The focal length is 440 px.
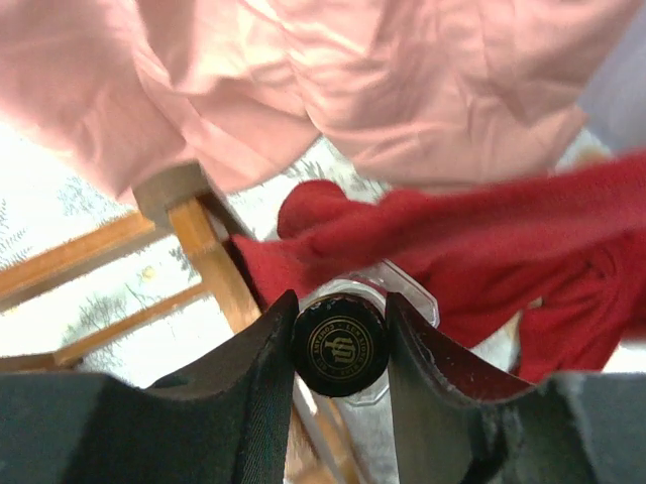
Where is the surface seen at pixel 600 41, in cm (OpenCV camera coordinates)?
(19.5, -14.1, 29.6)

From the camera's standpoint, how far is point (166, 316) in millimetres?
433

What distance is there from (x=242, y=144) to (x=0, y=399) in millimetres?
416

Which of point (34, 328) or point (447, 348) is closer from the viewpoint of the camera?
point (447, 348)

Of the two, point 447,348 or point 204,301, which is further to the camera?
point 204,301

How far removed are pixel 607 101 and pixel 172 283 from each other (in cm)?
48.1

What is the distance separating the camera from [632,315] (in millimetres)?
395

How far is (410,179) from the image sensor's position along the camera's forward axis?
16.61 inches

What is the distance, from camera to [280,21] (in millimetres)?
265

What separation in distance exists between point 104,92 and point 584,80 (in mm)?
375

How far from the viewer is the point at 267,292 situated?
0.20 metres

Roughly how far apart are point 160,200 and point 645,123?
46.9 cm

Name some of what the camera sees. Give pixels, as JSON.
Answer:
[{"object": "clear bottle", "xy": [412, 297]}]

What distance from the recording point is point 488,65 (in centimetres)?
33.9

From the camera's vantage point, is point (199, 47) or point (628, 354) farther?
point (628, 354)

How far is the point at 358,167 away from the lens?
41.2 centimetres

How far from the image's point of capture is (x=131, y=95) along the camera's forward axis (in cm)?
34.7

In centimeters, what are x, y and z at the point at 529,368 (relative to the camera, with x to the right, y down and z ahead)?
(19.3, 11.8, 39.5)
